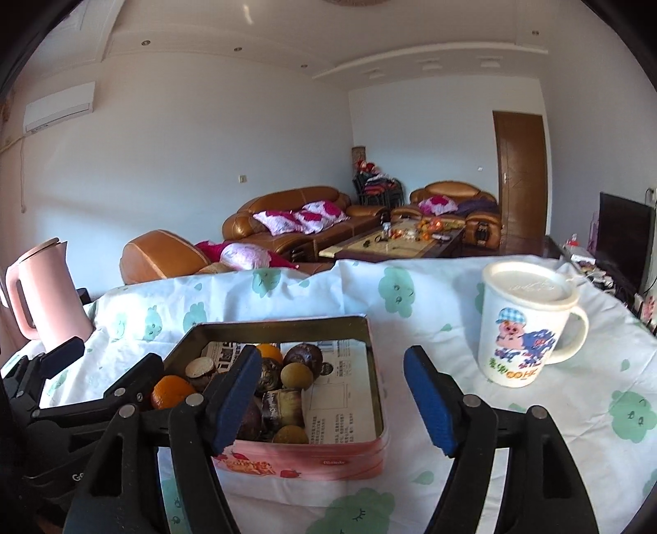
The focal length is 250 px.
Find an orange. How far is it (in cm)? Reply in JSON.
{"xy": [267, 351], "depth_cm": 23.4}
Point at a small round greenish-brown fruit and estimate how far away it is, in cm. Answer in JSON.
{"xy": [290, 434], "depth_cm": 15.1}
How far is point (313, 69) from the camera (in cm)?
288.7
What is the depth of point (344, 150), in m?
4.12
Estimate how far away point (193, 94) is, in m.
1.88
